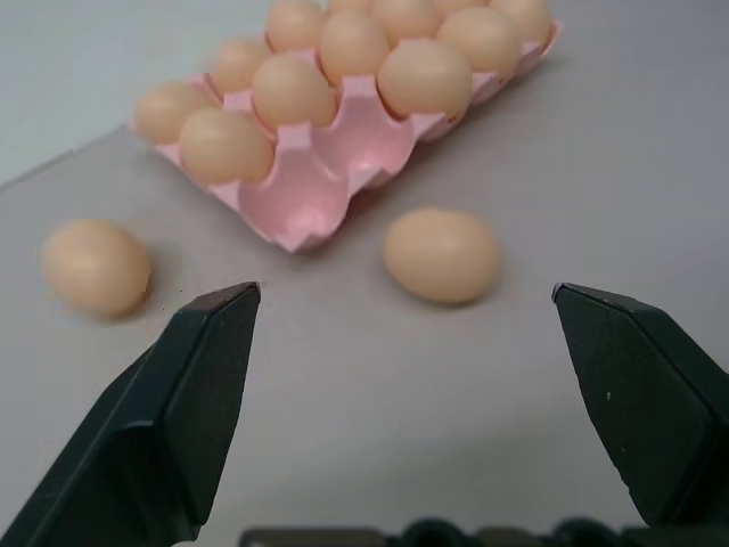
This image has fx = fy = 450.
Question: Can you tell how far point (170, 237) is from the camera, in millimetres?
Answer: Roughly 214 millimetres.

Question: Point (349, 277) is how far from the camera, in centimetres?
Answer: Looks like 19.5 centimetres.

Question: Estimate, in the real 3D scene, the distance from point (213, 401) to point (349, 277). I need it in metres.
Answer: I'd say 0.125 metres.

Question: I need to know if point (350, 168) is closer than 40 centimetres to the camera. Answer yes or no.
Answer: yes

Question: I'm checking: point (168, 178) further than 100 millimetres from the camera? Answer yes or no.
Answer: yes

